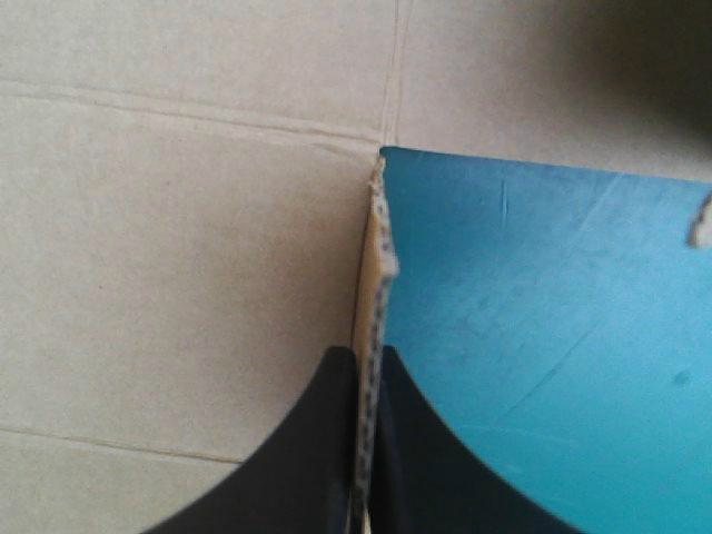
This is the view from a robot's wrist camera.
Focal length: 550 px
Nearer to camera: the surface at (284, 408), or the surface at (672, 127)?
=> The surface at (672, 127).
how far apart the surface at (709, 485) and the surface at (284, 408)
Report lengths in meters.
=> 0.134m.
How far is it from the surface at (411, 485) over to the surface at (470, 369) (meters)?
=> 0.099m.
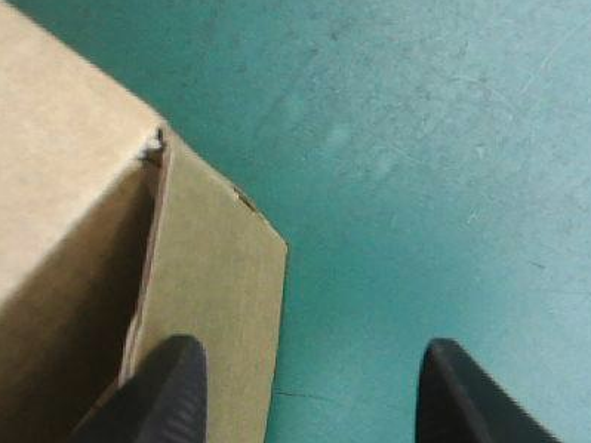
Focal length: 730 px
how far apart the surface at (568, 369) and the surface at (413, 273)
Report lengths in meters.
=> 0.066m.
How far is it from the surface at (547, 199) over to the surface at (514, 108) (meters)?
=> 0.036m.
